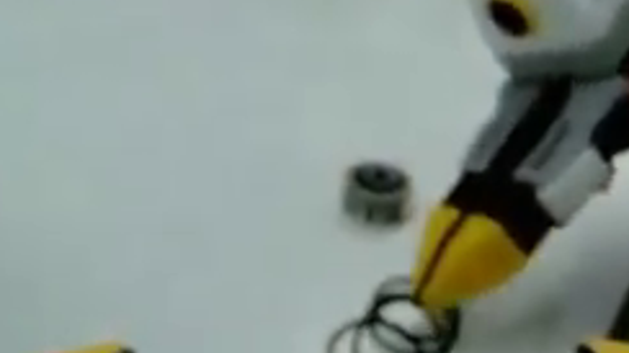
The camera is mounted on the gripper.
the wheel - width (centimeters):
4.1
